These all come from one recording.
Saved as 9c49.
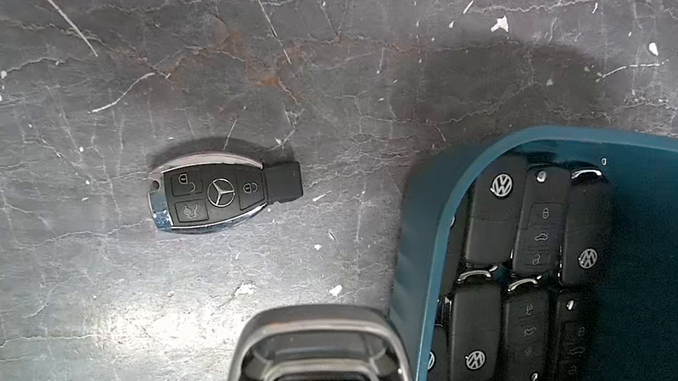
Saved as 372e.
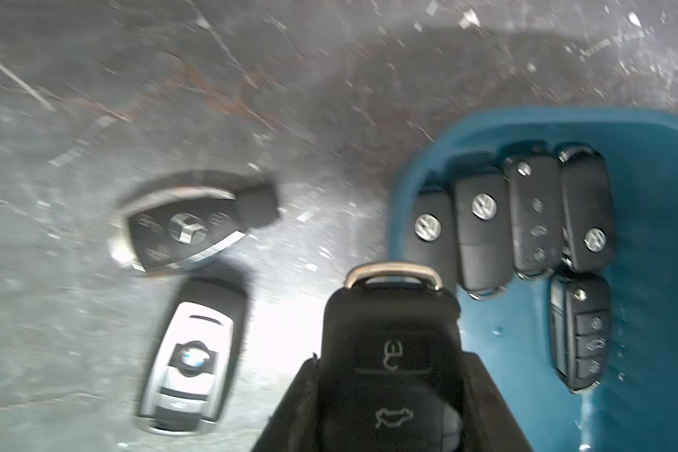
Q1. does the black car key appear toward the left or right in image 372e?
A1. right

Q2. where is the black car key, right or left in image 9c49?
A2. left

